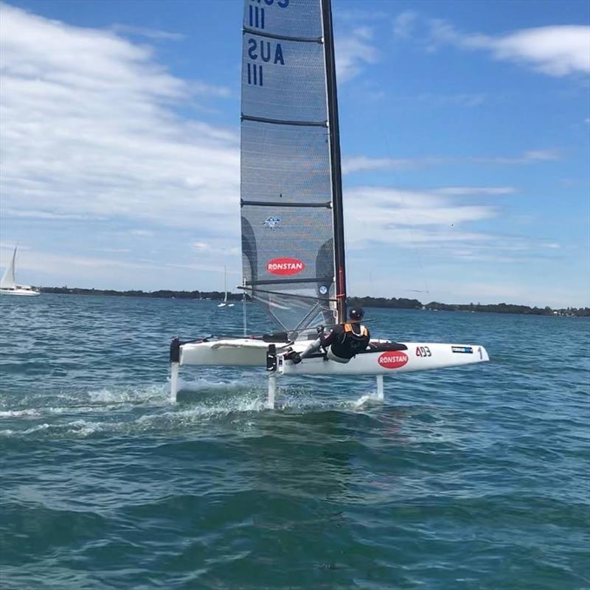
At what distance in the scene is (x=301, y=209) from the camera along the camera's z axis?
38.7 ft

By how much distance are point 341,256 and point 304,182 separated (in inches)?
57.3

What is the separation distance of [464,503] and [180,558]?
3035 millimetres

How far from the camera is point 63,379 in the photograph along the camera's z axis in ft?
42.5

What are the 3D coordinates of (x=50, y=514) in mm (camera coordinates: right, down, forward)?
(-2099, 1884, 5719)

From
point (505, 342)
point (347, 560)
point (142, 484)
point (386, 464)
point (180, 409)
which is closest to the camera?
point (347, 560)

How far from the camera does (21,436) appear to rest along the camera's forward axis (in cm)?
809

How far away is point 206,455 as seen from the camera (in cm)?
794

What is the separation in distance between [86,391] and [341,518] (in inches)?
268

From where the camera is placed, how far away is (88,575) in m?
4.75

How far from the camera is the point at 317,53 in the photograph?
38.0ft

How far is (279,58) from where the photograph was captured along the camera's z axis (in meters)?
11.5

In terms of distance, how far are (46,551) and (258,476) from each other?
8.57 feet

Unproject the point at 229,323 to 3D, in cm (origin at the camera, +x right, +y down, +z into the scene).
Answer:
(-432, 188, 4406)

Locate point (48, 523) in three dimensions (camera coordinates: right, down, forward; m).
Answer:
(-2.06, 1.90, 5.55)

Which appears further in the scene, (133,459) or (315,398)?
(315,398)

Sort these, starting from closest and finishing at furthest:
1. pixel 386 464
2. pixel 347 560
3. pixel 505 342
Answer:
pixel 347 560
pixel 386 464
pixel 505 342

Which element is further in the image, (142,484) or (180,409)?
(180,409)

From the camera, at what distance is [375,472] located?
25.3 feet

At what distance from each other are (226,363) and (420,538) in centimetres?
597

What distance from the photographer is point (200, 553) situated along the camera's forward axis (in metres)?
5.20

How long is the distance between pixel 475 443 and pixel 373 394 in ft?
12.7
